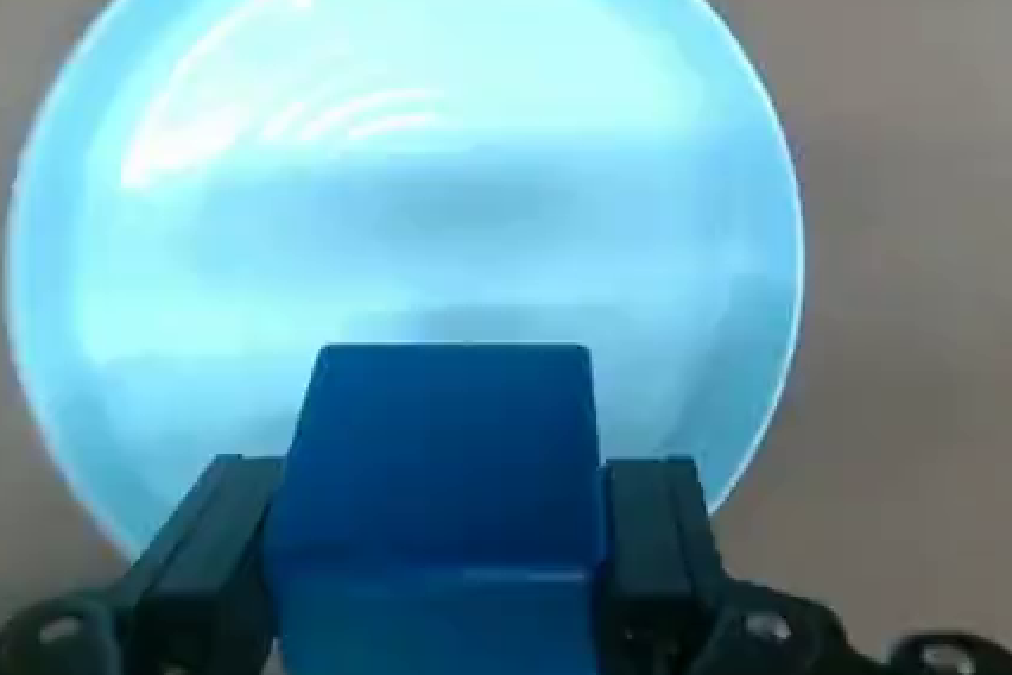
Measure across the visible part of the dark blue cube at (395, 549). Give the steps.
Real size ≈ 4.3 cm
Edge pixels: (264, 549), (604, 549)
Apparent size = 604 - 264 = 340 px
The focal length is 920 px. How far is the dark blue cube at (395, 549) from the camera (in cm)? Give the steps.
Distance from the camera = focal length · real size / apparent size = 920 · 4.3 / 340 = 11.6 cm
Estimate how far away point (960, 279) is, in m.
0.257
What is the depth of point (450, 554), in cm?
11.4
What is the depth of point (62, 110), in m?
0.201
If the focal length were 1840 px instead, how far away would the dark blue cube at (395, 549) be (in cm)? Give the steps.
Distance from the camera = focal length · real size / apparent size = 1840 · 4.3 / 340 = 23.3 cm
